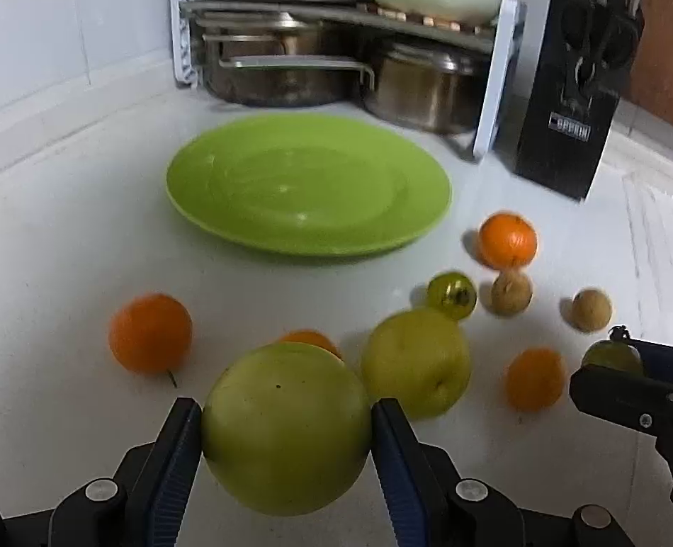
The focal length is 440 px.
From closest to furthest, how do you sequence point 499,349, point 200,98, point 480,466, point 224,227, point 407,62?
1. point 480,466
2. point 499,349
3. point 224,227
4. point 407,62
5. point 200,98

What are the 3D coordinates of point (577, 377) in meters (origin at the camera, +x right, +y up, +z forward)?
(0.092, -0.037, 0.144)

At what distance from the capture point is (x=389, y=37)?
16.93 inches

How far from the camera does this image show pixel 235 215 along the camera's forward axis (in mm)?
285

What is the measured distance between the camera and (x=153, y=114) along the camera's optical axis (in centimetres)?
45.7

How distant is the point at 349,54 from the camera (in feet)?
1.546

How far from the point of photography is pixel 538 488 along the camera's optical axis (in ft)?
0.559

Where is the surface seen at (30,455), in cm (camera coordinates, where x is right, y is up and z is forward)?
(-13.9, -8.3, 15.1)

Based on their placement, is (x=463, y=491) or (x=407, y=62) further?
(x=407, y=62)

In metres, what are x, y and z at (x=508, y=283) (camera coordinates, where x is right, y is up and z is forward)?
(0.102, -0.005, 0.244)

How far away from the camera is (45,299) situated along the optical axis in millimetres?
225

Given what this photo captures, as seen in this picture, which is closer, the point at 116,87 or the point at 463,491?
the point at 463,491

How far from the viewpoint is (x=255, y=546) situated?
142 mm

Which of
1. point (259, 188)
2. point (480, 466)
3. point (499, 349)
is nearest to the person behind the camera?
point (480, 466)

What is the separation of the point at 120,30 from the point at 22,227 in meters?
0.299

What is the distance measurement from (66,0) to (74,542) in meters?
0.512

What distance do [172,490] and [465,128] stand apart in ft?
1.580

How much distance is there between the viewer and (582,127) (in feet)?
1.159

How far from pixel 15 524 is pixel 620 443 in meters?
0.260

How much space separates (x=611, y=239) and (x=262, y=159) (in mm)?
327

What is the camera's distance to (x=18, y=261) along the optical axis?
0.814 ft

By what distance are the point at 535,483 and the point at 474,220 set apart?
213 millimetres

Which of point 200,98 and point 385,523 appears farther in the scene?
point 200,98
